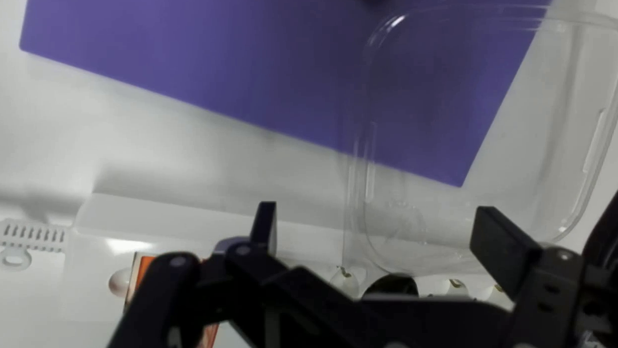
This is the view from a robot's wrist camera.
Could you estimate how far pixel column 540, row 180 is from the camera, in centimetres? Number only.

29.0

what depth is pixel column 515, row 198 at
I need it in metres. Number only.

0.288

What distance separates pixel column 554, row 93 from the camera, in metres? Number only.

0.265

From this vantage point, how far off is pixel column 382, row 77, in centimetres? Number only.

21.7

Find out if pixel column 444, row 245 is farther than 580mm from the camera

no

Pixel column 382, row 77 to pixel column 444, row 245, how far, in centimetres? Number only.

14.2

